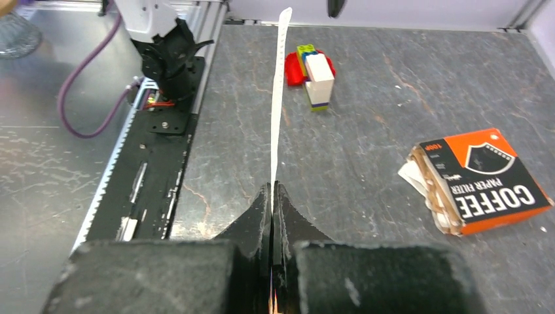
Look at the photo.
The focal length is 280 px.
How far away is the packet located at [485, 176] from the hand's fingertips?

Around 38.8 centimeters, I'd say.

